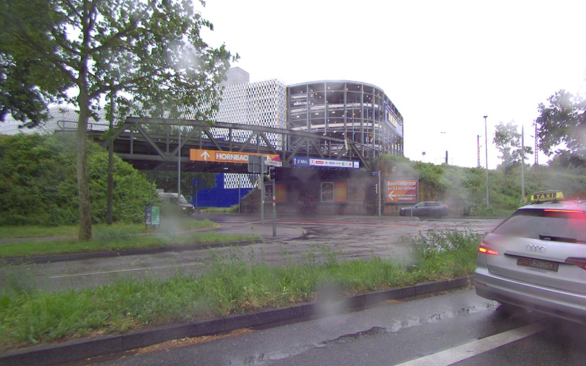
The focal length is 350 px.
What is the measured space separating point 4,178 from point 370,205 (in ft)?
110

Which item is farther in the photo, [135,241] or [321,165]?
[321,165]

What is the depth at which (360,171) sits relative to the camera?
145 feet

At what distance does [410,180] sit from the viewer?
39.7m

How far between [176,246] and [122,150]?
21.6 meters

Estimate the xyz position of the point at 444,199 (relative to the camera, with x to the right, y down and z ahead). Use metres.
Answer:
(14.47, 1.48, 33.20)

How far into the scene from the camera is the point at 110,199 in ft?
73.3

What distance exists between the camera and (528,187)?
47217 mm

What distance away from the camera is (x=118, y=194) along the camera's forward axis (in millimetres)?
23239

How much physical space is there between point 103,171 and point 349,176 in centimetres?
2721

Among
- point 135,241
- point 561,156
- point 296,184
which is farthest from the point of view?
point 561,156

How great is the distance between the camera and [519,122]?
3999 centimetres

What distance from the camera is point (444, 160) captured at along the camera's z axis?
157ft

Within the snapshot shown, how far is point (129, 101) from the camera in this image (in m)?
16.9

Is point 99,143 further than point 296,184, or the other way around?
point 296,184

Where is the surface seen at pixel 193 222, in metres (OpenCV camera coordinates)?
(-5.62, 2.17, 20.23)

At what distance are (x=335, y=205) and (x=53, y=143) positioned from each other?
29230 millimetres

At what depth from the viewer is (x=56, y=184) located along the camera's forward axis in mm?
21925

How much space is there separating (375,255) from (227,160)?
28.6 m

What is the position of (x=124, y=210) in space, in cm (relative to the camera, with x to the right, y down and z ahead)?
(-1021, 161, 2169)

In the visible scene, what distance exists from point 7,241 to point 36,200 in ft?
34.1

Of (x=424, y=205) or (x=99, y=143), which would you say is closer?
(x=99, y=143)

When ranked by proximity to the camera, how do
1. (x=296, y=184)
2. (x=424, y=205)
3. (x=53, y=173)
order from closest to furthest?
1. (x=53, y=173)
2. (x=424, y=205)
3. (x=296, y=184)
